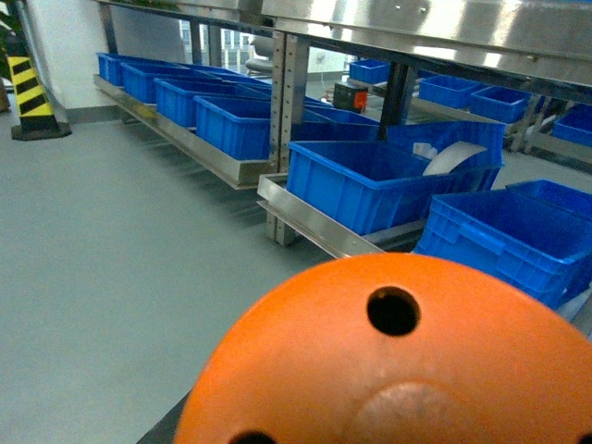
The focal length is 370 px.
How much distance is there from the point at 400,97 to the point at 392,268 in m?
1.746

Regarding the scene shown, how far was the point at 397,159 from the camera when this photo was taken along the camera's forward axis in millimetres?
1455

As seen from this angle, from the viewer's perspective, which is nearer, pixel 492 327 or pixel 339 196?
pixel 492 327

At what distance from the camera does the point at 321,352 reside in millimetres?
70

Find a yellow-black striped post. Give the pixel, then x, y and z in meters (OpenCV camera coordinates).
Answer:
(28, 92), at (-1.815, -0.907, 2.427)

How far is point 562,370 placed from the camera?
0.066 metres

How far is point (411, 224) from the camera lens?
45.60 inches

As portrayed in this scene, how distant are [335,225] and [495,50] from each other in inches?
22.49

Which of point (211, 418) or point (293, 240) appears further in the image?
point (293, 240)

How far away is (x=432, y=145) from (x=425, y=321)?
1.435m

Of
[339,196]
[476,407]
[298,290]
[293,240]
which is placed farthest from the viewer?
[293,240]

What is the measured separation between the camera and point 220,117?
1.458 m

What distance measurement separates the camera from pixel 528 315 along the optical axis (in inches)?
2.94

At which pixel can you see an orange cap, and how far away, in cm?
(388, 361), 6.7 cm

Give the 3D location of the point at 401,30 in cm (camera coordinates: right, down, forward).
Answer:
(20.2, -40.5, 74.3)

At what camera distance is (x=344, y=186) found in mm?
1029

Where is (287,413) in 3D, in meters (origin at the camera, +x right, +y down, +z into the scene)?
(-0.003, 0.033, 0.065)

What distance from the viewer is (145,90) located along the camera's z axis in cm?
200.6

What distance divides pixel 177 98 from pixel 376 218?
120.4 centimetres
